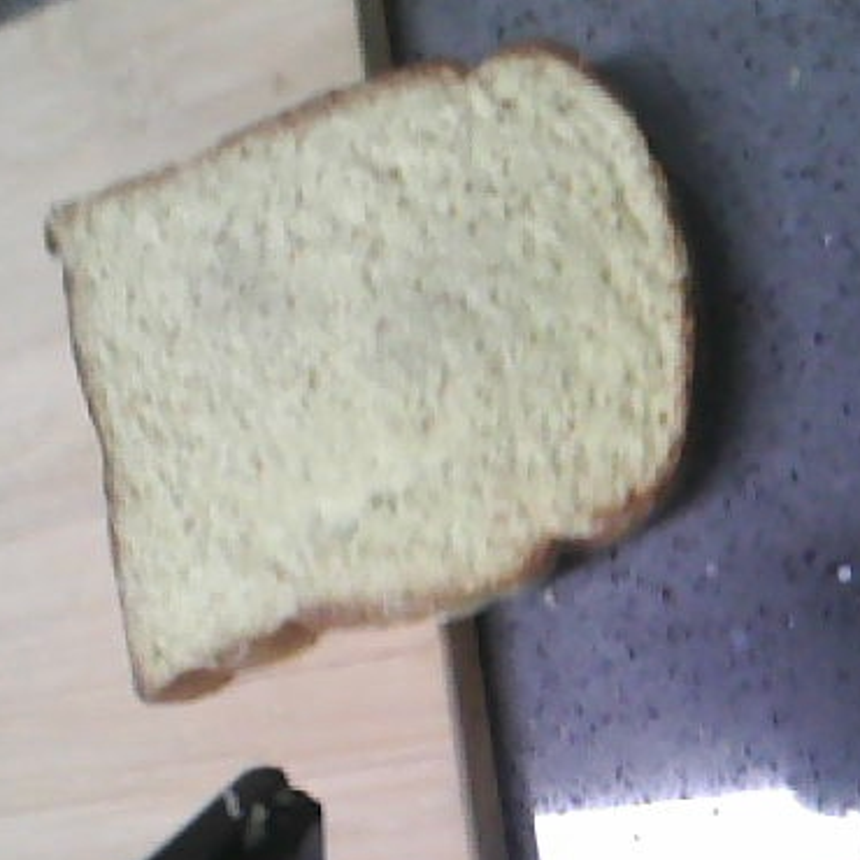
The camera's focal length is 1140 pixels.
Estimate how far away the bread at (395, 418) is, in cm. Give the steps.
Real span ≈ 11.9 cm
Endpoints: (301, 107), (453, 610)
Span in the image = √((453 - 301)² + (610 - 107)²) = 525 px
Distance from the camera = focal length × real span / span in the image = 1140 × 11.9 / 525 = 25.8 cm
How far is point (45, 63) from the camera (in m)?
0.304
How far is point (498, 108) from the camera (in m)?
0.242
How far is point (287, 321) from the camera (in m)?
0.255
